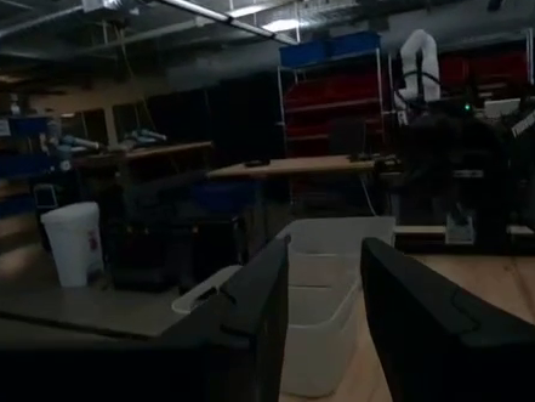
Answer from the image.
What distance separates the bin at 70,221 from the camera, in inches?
~117.9 in.
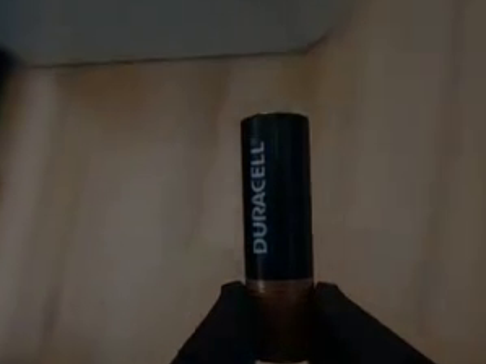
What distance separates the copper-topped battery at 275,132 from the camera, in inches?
~4.0 in.
